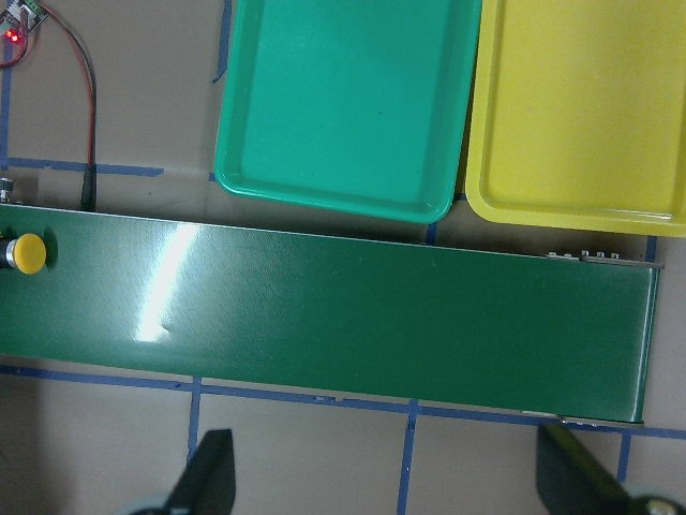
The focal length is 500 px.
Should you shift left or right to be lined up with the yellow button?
Left
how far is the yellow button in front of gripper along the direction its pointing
12.4 inches
